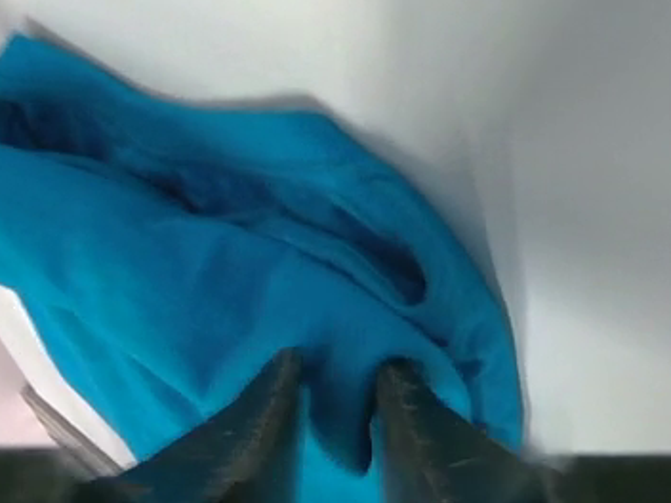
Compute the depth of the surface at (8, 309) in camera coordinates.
~63.9 cm

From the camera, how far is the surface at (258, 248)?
~18.2 cm

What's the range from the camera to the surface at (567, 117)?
~13.1 cm

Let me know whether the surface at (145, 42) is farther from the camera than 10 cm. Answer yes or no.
yes

